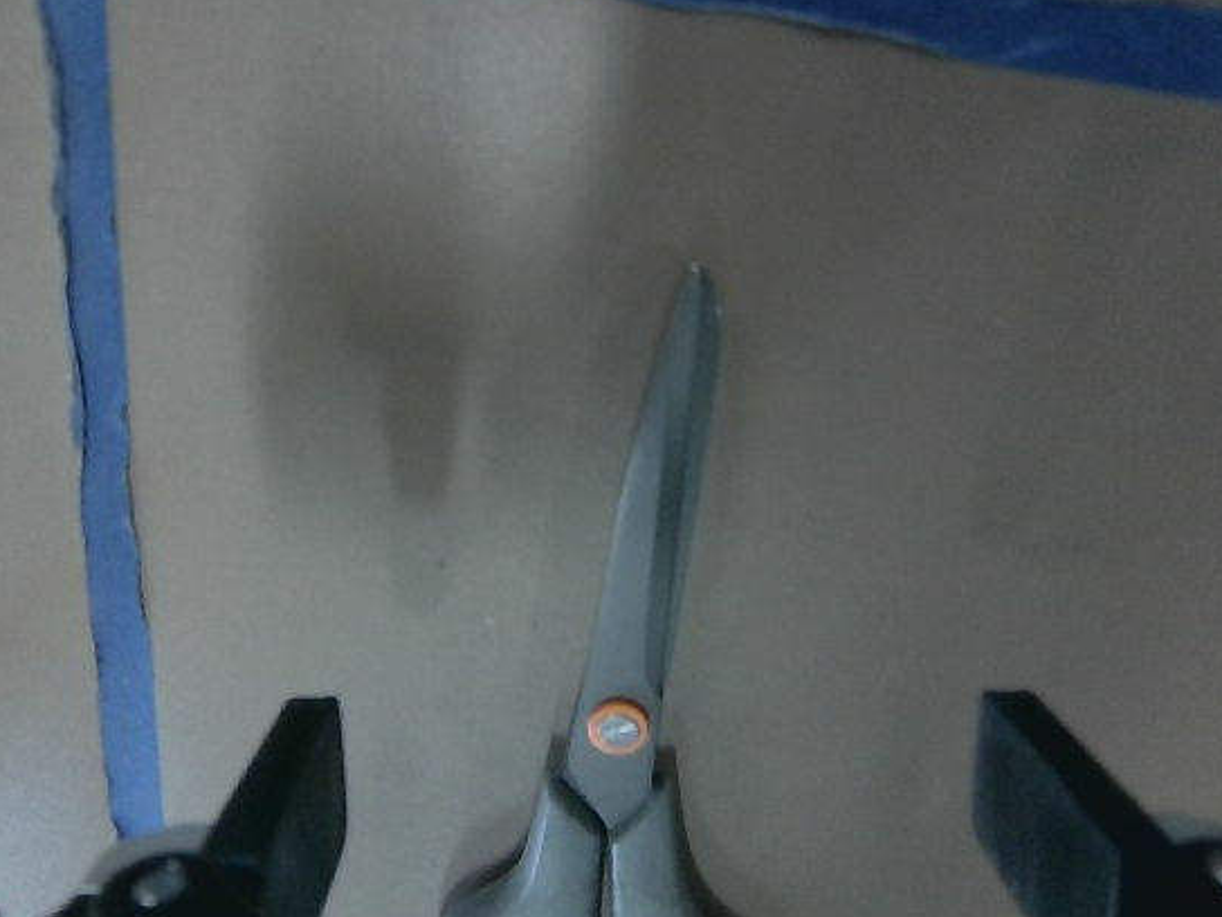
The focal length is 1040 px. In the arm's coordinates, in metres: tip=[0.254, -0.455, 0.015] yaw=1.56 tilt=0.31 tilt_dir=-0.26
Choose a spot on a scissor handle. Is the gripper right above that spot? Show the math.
Scissor handle: at (537, 911)
Spot straight below the gripper: (653, 695)
Error right in the image ≈ -0.021 m
Error up in the image ≈ -0.052 m
Image right, in the arm's axes = (cos(yaw), sin(yaw)) = (cos(1.56), sin(1.56)) = (0.011, 1.000)
Image up, in the arm's axes = (-sin(yaw), cos(yaw)) = (-1.000, 0.011)
Move = error right × image right + error up × image up = -0.021 × (0.011, 1.000) + (-0.052) × (-1.000, 0.011) = (0.052, -0.022) m
Target = tip + move = (0.254, -0.455) + (0.052, -0.022) = (0.306, -0.477) m
Distance to move = √(0.052² + (-0.022)²) = 0.056 m
Lined up (within 0.02 m)? 0.056 ≥ 0.02, so no
